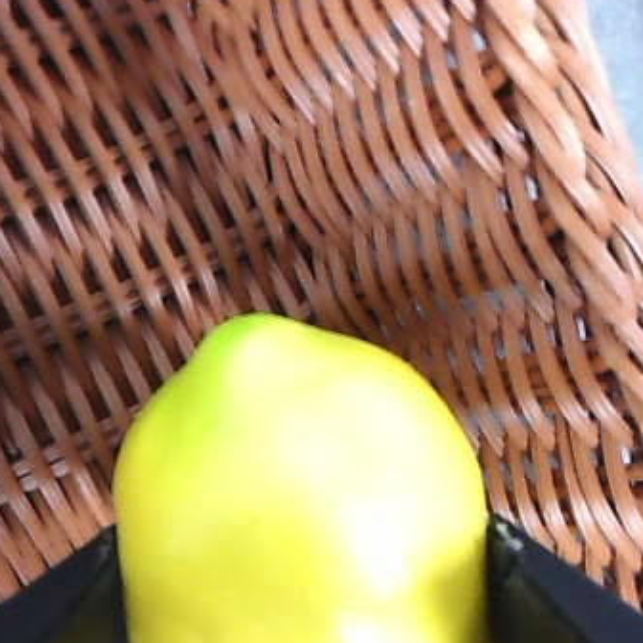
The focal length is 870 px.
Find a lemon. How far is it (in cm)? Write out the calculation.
Pixel: (301, 496)
Endpoints: (125, 579), (482, 554)
Size in pixels = √((482 − 125)² + (579 − 554)²) = 358 px
Actual size ≈ 4.7 cm
Distance = focal length × actual size / size in pixels = 870 × 4.7 / 358 = 11.4 cm
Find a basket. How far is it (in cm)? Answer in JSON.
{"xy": [92, 136], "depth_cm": 15.5}
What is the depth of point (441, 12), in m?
0.125
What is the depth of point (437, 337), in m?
0.153
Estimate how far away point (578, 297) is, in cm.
13.0
